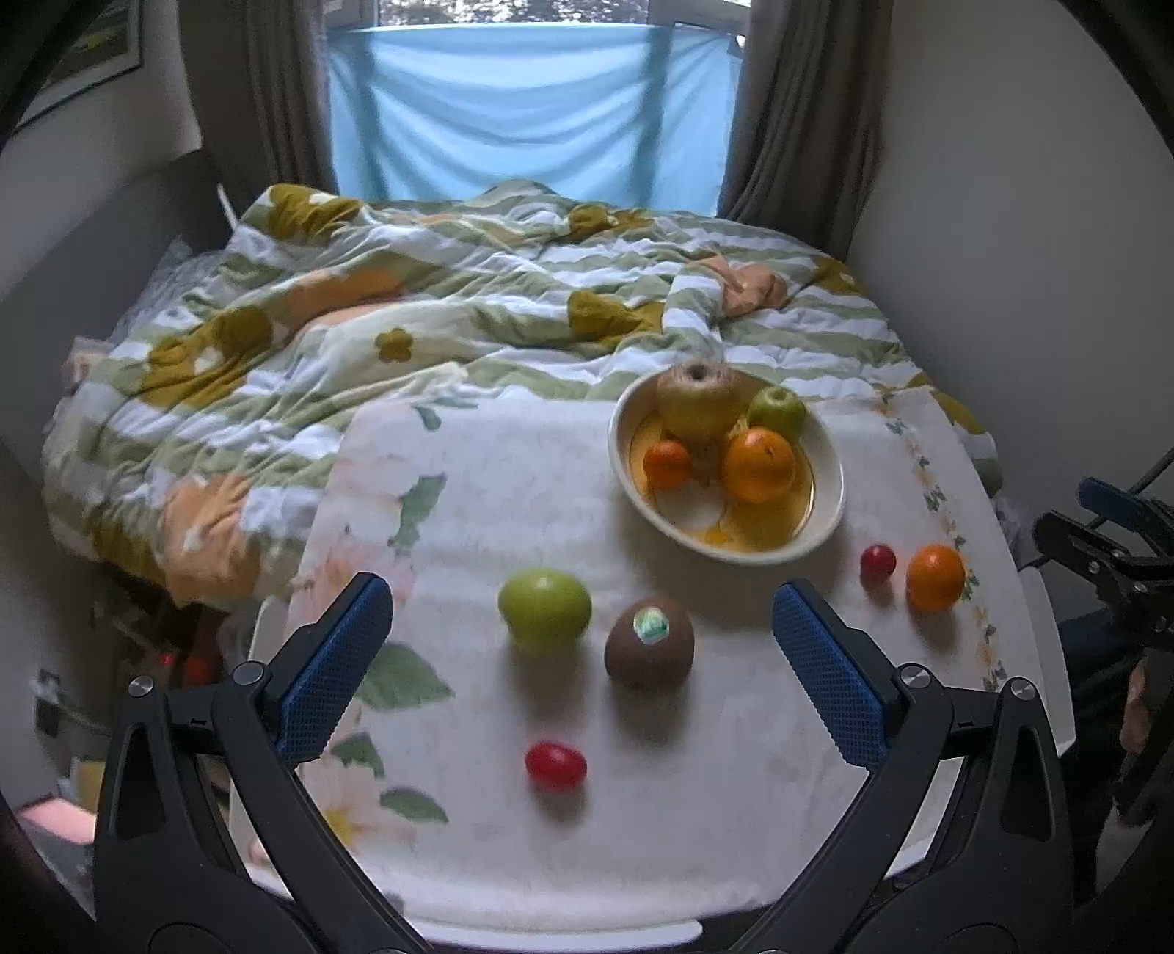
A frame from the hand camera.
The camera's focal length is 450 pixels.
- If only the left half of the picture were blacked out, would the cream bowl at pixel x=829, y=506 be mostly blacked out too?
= no
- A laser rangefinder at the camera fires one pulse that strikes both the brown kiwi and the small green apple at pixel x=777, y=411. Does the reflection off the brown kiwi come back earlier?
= yes
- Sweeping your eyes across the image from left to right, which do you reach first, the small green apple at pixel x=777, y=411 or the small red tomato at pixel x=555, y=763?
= the small red tomato
